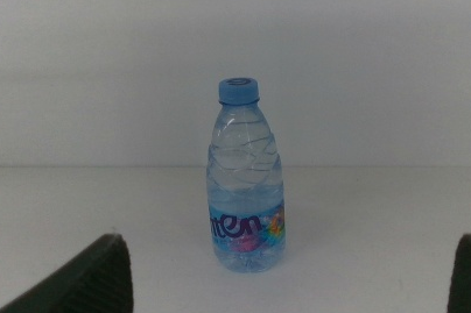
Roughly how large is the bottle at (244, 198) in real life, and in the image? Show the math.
Physical size: about 16.6 cm
Edge pixels: (238, 78), (249, 272)
Apparent size = sqrt((249 - 238)^2 + (272 - 78)^2) = 194 px
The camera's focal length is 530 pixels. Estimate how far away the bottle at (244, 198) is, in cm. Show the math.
Depth = focal length * physical size / apparent size = 530 * 16.6 / 194 = 45.4 cm
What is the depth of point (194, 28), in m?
0.603
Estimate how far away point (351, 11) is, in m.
0.576
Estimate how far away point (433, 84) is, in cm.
59.7
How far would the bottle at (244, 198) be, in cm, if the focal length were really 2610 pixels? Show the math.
Depth = focal length * physical size / apparent size = 2610 * 16.6 / 194 = 223.3 cm
